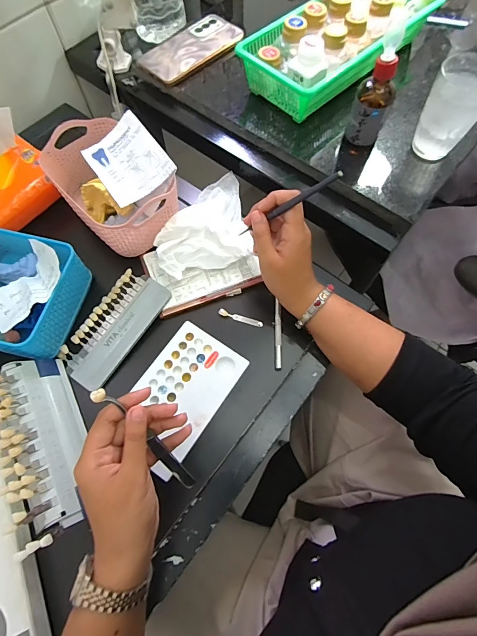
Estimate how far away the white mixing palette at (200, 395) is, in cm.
39.1
